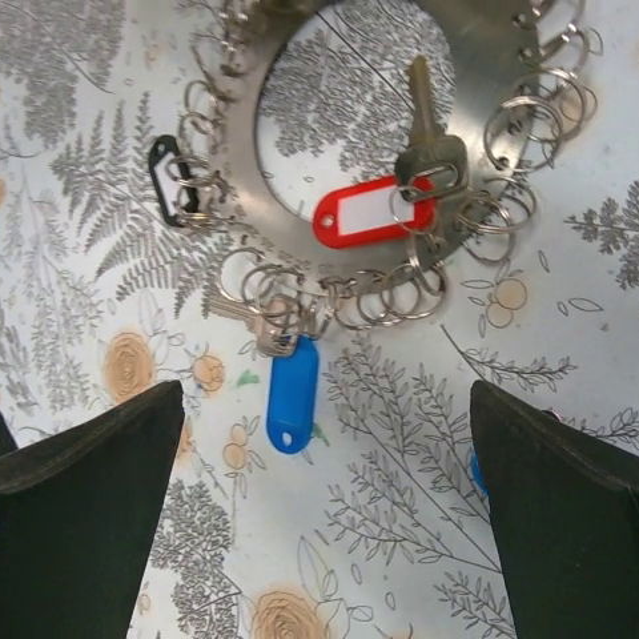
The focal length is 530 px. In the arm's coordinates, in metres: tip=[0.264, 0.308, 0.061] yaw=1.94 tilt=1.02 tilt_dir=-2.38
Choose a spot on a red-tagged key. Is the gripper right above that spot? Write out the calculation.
Red-tagged key: pixel (353, 216)
Spot straight below the gripper: (394, 382)
Offset right in the picture ≈ -0.013 m
Offset up in the picture ≈ 0.061 m
Picture right, in the arm's axes = (cos(yaw), sin(yaw)) = (cos(1.94), sin(1.94)) = (-0.361, 0.933)
Picture up, in the arm's axes = (-sin(yaw), cos(yaw)) = (-0.933, -0.361)
Move = offset right × picture right + offset up × picture up = -0.013 × (-0.361, 0.933) + 0.061 × (-0.933, -0.361) = (-0.052, -0.034) m
Target = tip + move = (0.264, 0.308) + (-0.052, -0.034) = (0.212, 0.274) m
Length of the move = √((-0.052)² + (-0.034)²) = 0.062 m
Lined up (within 0.02 m)? 0.062 ≥ 0.02, so no
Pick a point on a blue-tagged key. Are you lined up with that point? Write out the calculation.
Blue-tagged key: pixel (294, 373)
Spot straight below the gripper: (394, 382)
Offset right in the picture ≈ -0.042 m
Offset up in the picture ≈ 0.002 m
Picture right, in the arm's axes = (cos(yaw), sin(yaw)) = (cos(1.94), sin(1.94)) = (-0.361, 0.933)
Picture up, in the arm's axes = (-sin(yaw), cos(yaw)) = (-0.933, -0.361)
Move = offset right × picture right + offset up × picture up = -0.042 × (-0.361, 0.933) + 0.002 × (-0.933, -0.361) = (0.013, -0.040) m
Target = tip + move = (0.264, 0.308) + (0.013, -0.040) = (0.277, 0.268) m
Length of the move = √(0.013² + (-0.040)²) = 0.042 m
Lined up (within 0.02 m)? 0.042 ≥ 0.02, so no
